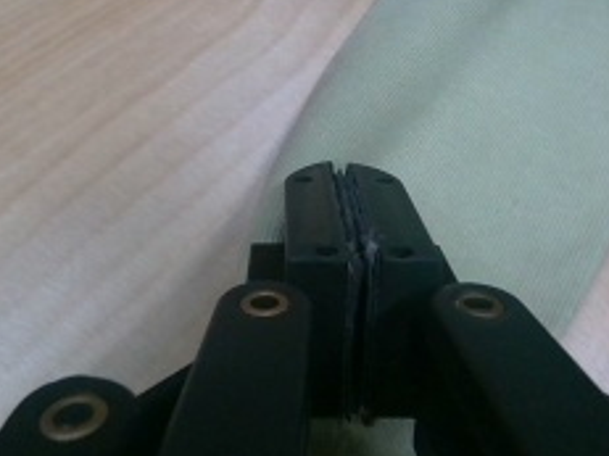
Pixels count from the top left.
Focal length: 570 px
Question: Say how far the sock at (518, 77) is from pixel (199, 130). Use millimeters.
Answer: 69 mm or so.

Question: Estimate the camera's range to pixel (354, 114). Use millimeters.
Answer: Close to 108 mm.

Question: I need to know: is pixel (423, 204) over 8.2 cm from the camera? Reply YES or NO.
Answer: YES

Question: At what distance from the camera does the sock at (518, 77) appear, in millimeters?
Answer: It's about 121 mm away.

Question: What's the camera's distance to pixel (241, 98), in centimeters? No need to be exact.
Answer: It's about 12 cm away.

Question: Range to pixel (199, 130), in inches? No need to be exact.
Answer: Estimated at 5 in.

